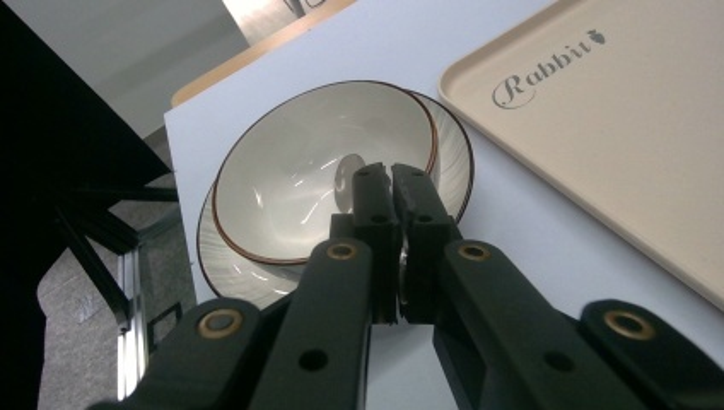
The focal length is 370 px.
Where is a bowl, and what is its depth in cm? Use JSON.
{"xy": [362, 118], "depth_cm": 21.8}
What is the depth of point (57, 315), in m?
1.393
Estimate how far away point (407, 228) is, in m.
0.089
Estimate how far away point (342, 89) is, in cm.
21.5
